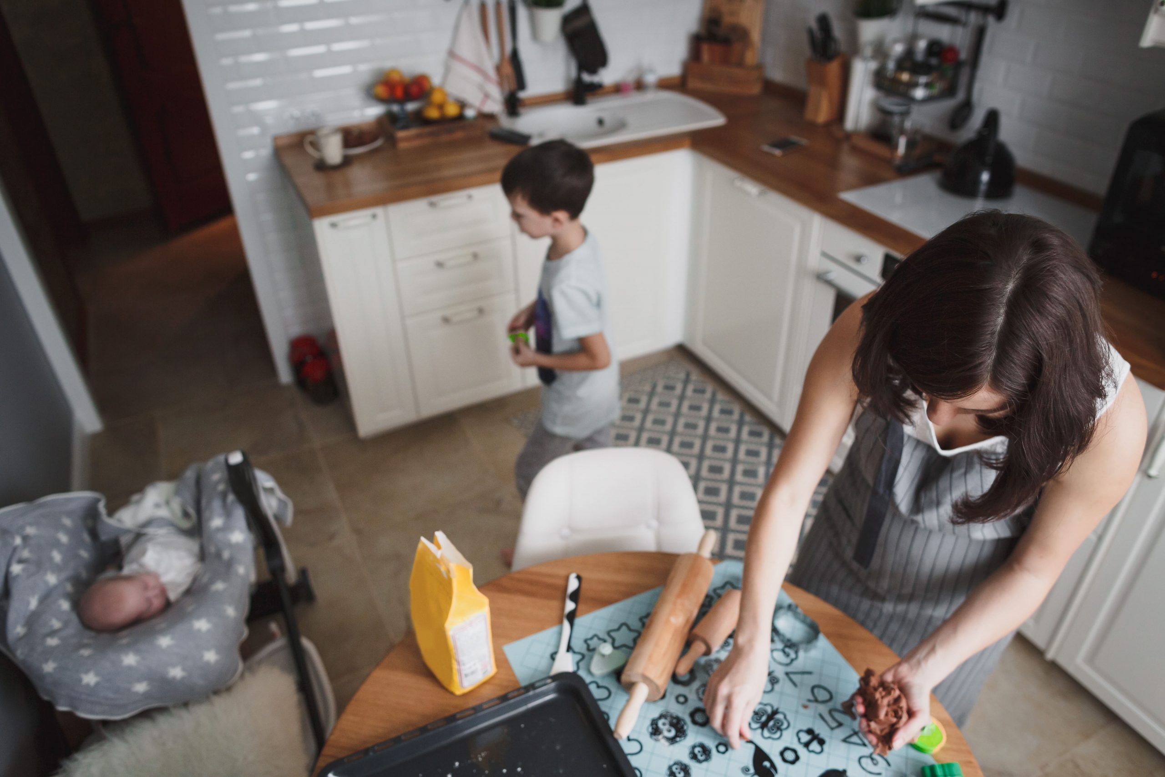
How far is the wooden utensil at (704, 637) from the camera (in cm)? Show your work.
Opposite edges: (740, 594), (674, 673)
Physical size ≈ 15.6 cm
Apparent size = √((740 - 674)² + (673 - 594)²) = 103 px
Focal length ≈ 820 px
Depth = focal length · physical size / apparent size = 820 · 15.6 / 103 = 124.2 cm
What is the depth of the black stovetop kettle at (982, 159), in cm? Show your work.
Opposite edges: (991, 108), (990, 198)
Physical size ≈ 25.4 cm
Apparent size = √((991 - 990)² + (198 - 108)²) = 90 px
Depth = focal length · physical size / apparent size = 820 · 25.4 / 90 = 231.4 cm
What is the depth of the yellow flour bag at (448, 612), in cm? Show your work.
Opposite edges: (440, 531), (458, 694)
Physical size ≈ 23.1 cm
Apparent size = √((458 - 440)² + (694 - 531)²) = 164 px
Depth = focal length · physical size / apparent size = 820 · 23.1 / 164 = 115.5 cm
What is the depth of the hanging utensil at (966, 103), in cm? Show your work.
Opposite edges: (985, 20), (952, 131)
Physical size ≈ 35.6 cm
Apparent size = √((985 - 952)² + (131 - 20)²) = 116 px
Depth = focal length · physical size / apparent size = 820 · 35.6 / 116 = 251.7 cm
